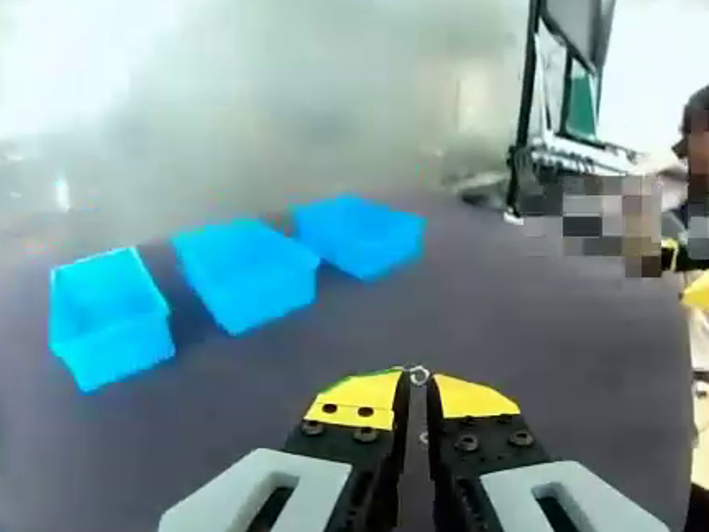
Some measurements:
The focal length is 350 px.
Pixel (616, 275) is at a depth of 16.4 in.
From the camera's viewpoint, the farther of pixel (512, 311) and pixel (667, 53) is pixel (667, 53).
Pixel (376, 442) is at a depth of 2.9 in.
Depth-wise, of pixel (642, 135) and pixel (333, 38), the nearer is pixel (333, 38).
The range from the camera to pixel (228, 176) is 23.0 in.
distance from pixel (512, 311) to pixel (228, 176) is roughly 19.9 in
